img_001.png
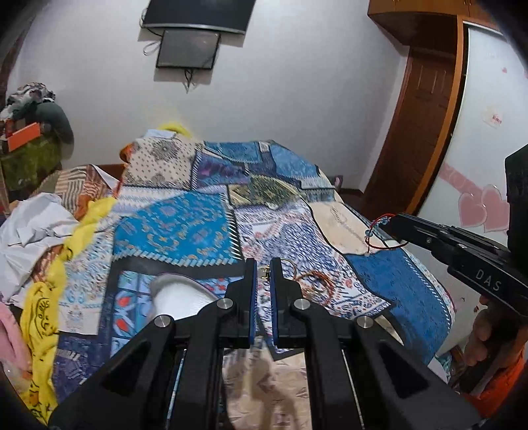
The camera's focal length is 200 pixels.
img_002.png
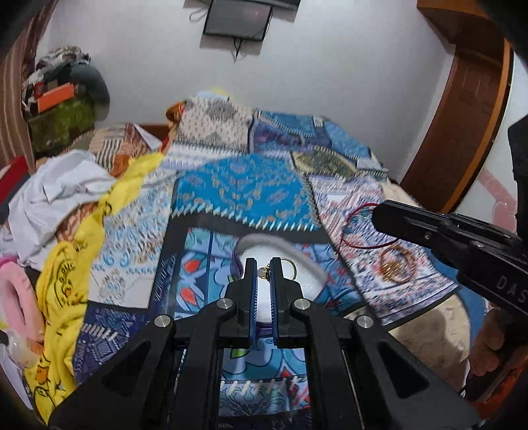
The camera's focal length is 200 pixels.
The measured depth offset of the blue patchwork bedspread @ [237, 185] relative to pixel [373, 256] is 10.0 cm.
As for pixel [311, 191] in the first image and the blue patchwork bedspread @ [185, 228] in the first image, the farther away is pixel [311, 191] in the first image.
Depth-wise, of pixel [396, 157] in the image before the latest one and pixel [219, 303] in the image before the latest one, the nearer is pixel [219, 303] in the image before the latest one.
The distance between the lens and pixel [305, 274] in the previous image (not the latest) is 26.8 cm.
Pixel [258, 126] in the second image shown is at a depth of 63.0 cm.
